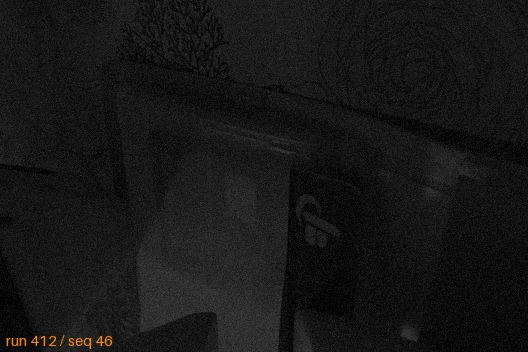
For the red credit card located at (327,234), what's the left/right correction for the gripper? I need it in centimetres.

right: 1.3 cm

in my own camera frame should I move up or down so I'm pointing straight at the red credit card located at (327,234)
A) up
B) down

A

